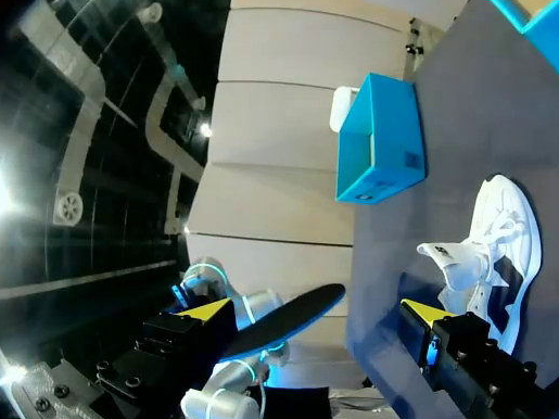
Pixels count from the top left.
Prompt: how about the point at (x=351, y=117), is it farther than 310 mm from the camera
Yes or no?
Response: Yes.

Prompt: the depth at the point at (x=227, y=305) (millimetres)? Number only.
Response: 104

Prompt: Report the depth difference of the point at (x=317, y=248) with respect to the point at (x=507, y=245). I need it in millimetres. Number only.
Response: 1583

Prompt: distance camera the point at (x=234, y=75)
I need it in millimetres. Number only.
Response: 1897

Prompt: How far does the point at (x=369, y=77) lie from the point of view of this shot (millimetres)? Number only.
Response: 507

Prompt: Estimate the camera's range to the point at (x=223, y=109). I need it in millimetres. Number only.
Response: 1993

Prompt: Could you work out the distance between the point at (x=234, y=75) and the point at (x=369, y=77) (millimetres)? Number only.
Response: 1802

